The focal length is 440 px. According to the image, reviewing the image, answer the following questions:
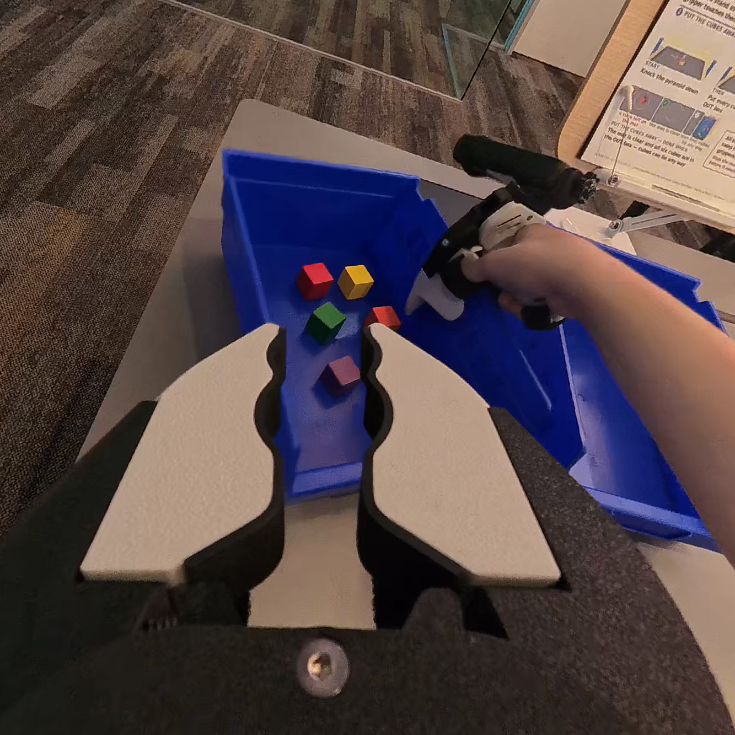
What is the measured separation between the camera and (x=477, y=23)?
3776 millimetres

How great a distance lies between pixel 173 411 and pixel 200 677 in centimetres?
5.3

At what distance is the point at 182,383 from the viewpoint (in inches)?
3.79

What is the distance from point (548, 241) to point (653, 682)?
1.034 feet

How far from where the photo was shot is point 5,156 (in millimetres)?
1325

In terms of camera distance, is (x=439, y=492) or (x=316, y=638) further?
(x=439, y=492)

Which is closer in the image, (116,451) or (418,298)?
(116,451)

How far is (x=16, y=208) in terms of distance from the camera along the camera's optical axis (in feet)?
4.04

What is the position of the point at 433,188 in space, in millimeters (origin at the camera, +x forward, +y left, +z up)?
(672, -94, 272)

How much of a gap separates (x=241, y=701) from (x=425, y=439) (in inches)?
2.08

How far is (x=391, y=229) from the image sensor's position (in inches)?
19.51

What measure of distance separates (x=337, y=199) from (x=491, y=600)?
0.44 metres

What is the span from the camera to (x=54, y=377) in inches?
39.81

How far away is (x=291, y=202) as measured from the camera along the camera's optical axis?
17.18 inches

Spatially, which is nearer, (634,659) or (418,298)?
(634,659)

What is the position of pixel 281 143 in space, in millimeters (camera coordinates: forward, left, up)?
(601, 123, 314)

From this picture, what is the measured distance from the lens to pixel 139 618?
56mm

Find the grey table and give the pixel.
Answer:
(153, 343)

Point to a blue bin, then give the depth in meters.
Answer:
(285, 199), 0.431 meters
